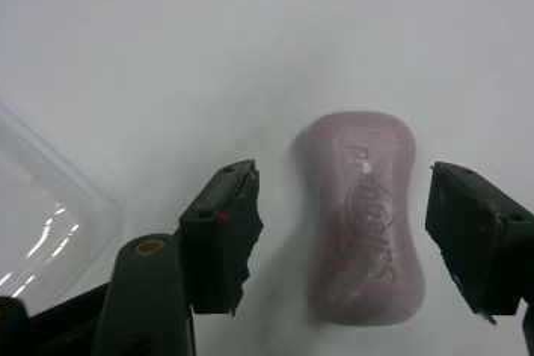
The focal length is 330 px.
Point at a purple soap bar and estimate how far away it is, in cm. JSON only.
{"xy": [365, 291], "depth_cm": 12.8}
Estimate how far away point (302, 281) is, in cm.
15.6
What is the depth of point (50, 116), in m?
0.167
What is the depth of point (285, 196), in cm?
16.4
